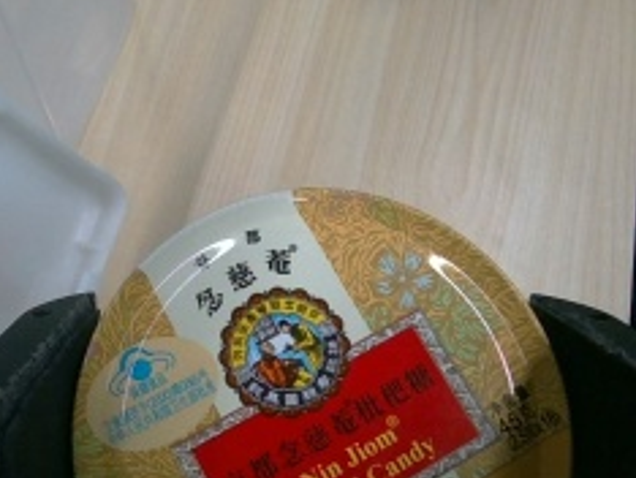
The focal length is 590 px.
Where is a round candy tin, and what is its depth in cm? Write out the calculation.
Position in the image: (324, 425)
Edges: (77, 403), (563, 403)
Size in pixels = 563 − 77 = 486 px
True size ≈ 6.6 cm
Depth = focal length × true size ÷ size in pixels = 590 × 6.6 ÷ 486 = 8.0 cm
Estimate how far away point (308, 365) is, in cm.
7.9
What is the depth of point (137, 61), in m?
0.228
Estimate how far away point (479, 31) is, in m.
0.243
